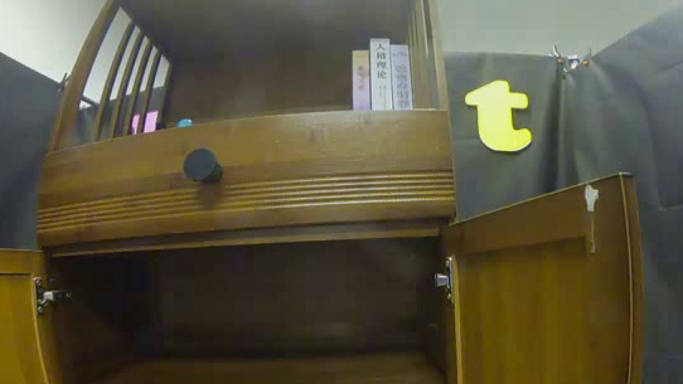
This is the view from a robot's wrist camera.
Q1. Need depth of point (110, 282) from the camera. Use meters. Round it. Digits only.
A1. 0.58

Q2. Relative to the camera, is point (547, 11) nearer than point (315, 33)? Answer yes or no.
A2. No.

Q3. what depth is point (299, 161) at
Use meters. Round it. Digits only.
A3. 0.45

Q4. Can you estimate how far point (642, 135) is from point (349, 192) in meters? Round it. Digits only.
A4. 0.83

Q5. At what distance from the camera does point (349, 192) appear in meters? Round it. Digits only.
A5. 0.43

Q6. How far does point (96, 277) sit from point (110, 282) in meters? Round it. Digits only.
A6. 0.04

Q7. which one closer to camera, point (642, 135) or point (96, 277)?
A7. point (96, 277)

